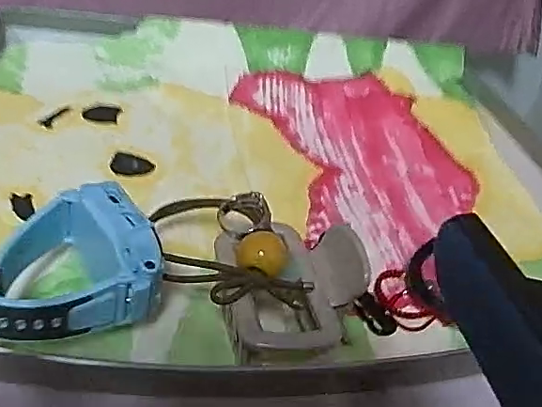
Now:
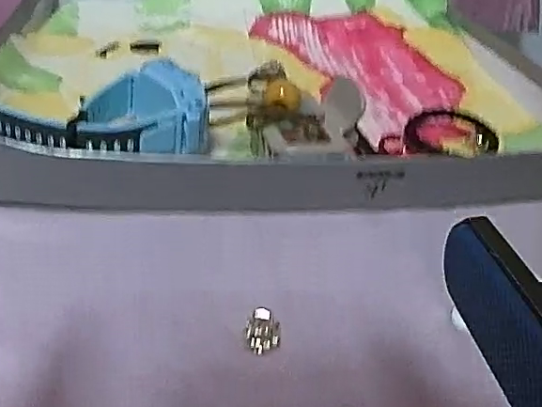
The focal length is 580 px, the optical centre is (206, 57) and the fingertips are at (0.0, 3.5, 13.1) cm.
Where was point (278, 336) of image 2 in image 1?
out of view
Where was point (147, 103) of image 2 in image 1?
[84, 251]
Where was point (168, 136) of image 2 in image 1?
[107, 307]
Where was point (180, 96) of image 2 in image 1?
[126, 254]
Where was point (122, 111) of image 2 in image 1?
[53, 253]
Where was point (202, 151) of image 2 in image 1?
[151, 319]
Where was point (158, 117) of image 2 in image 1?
[94, 288]
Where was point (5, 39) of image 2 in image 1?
out of view
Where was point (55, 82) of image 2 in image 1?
out of view
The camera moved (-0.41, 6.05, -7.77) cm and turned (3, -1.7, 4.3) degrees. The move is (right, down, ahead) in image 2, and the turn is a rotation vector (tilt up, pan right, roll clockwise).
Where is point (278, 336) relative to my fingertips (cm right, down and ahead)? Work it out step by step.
In image 1: out of view, so can't triangulate
Depth by eye ≈ 18.6 cm
Right of the camera ≈ 2.5 cm
Down from the camera ≈ 9.8 cm
Offset = (right, down, depth) - fingertips = (2.5, 9.8, 18.6) - (0.0, 3.5, 13.1) = (2.5, 6.3, 5.5) cm
If I closed now, would that point be between the fingertips? no
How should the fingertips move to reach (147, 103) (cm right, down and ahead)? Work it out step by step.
In image 1: (84, 251)
Lens distortion: significant, but it mostly cancels in the depth
Corrected for the turn = (84, 251) rotated by (-3, 1.7, -4.3) degrees = (116, 292)
Parallax in y = 292 - 103 = 189 px
Pixels from centre = 292 - 57 = 235 px
Depth = (focal length · move down - pixels from centre · move ahead) / parallax = (580 · 6.05 - 235 · (-7.77)) / 189 = (3509 - (-1825.95)) / 189 = 5334.95 / 189 = 28.2 cm
Right of the camera = (x - centre x) · depth / focal length = (147 - 206) · 28.2 / 580 = -2.9 cm
Down from the camera = (y - centre y) · depth / focal length = (103 - 57) · 28.2 / 580 = 2.2 cm
Offset = (right, down, depth) - fingertips = (-2.9, 2.2, 28.2) - (0.0, 3.5, 13.1) = (-2.9, -1.3, 15.1) cm
If I closed now, would that point be between the fingertips? no
